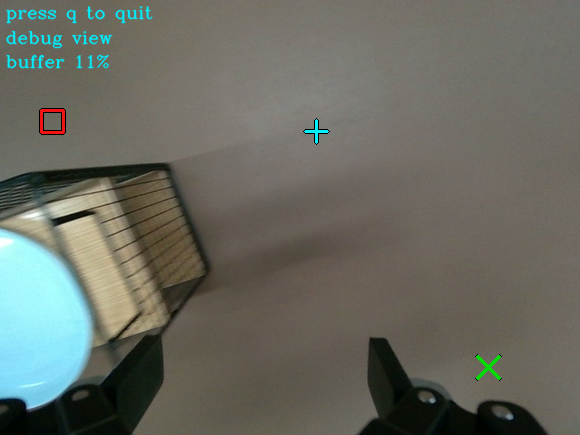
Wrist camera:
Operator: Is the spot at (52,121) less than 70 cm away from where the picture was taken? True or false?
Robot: True.
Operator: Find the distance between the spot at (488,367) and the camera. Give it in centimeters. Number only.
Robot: 51.7
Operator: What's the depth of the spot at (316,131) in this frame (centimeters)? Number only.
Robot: 45.8
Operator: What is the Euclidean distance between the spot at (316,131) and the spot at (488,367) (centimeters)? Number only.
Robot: 42.7
